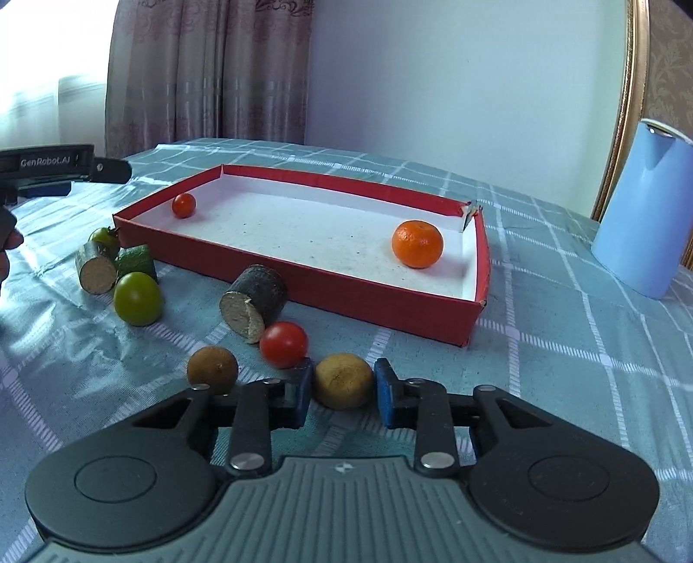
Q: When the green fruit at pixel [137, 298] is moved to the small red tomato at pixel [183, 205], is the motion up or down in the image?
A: up
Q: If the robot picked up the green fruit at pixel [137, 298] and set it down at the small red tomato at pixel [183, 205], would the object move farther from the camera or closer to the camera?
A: farther
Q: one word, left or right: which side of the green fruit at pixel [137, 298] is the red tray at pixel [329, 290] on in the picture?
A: right
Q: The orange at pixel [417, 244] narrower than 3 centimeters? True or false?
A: False.
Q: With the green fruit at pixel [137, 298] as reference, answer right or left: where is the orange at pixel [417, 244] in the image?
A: right
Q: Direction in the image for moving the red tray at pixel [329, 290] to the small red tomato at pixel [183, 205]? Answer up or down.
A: up
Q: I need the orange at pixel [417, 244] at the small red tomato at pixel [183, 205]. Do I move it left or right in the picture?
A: left
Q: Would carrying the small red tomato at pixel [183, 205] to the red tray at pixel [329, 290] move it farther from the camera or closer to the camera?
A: closer
